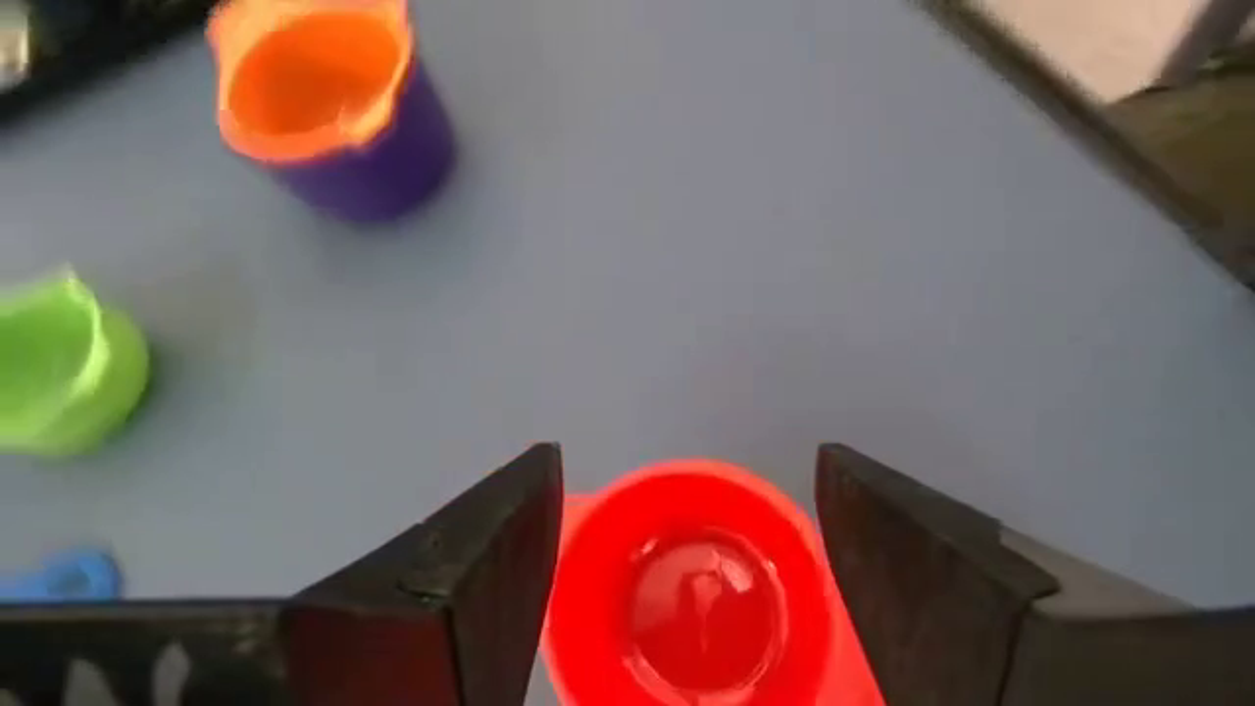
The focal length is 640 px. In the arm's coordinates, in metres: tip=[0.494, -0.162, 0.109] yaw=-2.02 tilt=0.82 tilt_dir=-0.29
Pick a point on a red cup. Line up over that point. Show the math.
Red cup: at (685, 601)
Going straight down, the gripper lands at: (720, 560)
Gap right in the picture ~ -0.012 m
Gap up in the picture ~ -0.011 m
Picture right, in the arm's axes = (cos(yaw), sin(yaw)) = (cos(-2.02), sin(-2.02)) = (-0.434, -0.901)
Picture up, in the arm's axes = (-sin(yaw), cos(yaw)) = (0.901, -0.434)
Move = gap right * picture right + gap up * picture up = -0.012 * (-0.434, -0.901) + (-0.011) * (0.901, -0.434) = (-0.005, 0.016) m
Target = tip + move = (0.494, -0.162) + (-0.005, 0.016) = (0.489, -0.146) m
Distance to move = sqrt((-0.005)**2 + 0.016**2) = 0.017 m
Lined up already (within 0.02 m)? 0.017 < 0.02, so yes
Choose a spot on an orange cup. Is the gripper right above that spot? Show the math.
Orange cup: at (314, 71)
Going straight down, the gripper lands at: (720, 560)
Gap right in the picture ~ -0.158 m
Gap up in the picture ~ 0.196 m
Picture right, in the arm's axes = (cos(yaw), sin(yaw)) = (cos(-2.02), sin(-2.02)) = (-0.434, -0.901)
Picture up, in the arm's axes = (-sin(yaw), cos(yaw)) = (0.901, -0.434)
Move = gap right * picture right + gap up * picture up = -0.158 * (-0.434, -0.901) + 0.196 * (0.901, -0.434) = (0.245, 0.057) m
Target = tip + move = (0.494, -0.162) + (0.245, 0.057) = (0.739, -0.105) m
Distance to move = sqrt(0.245**2 + 0.057**2) = 0.252 m
Lined up (within 0.02 m)? 0.252 >= 0.02, so no
